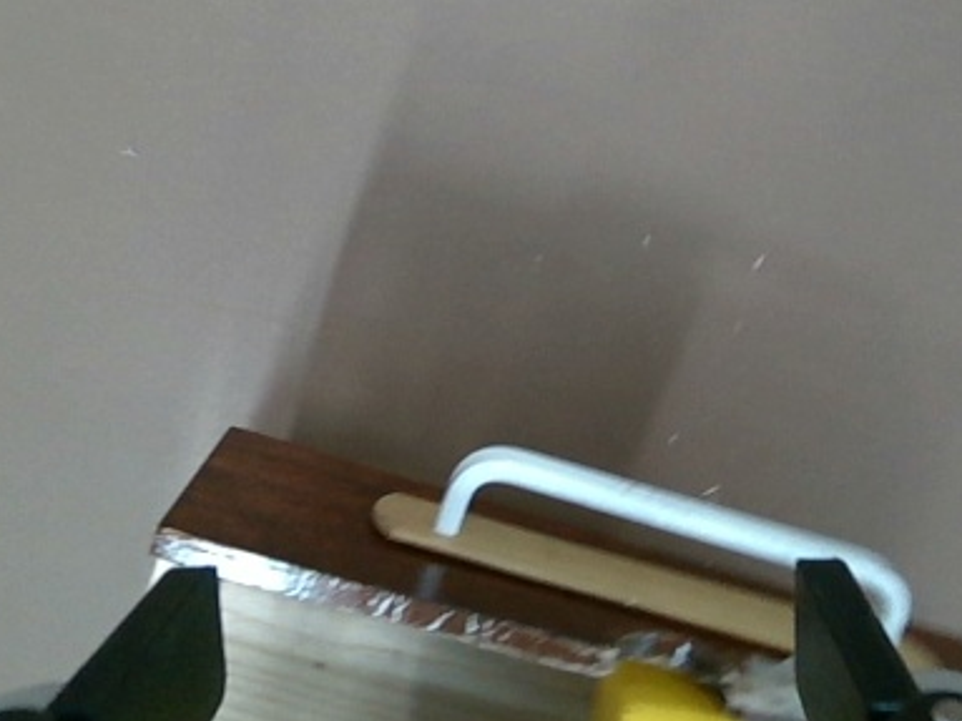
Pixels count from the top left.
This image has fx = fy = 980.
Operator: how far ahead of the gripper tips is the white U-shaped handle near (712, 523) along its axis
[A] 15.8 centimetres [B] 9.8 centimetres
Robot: [A] 15.8 centimetres
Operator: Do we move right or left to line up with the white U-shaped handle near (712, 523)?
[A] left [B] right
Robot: [B] right
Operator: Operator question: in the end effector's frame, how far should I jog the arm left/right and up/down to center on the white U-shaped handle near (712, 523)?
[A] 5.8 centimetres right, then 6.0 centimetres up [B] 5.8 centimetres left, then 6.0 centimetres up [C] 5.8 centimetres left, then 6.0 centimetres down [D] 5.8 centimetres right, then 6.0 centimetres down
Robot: [D] 5.8 centimetres right, then 6.0 centimetres down
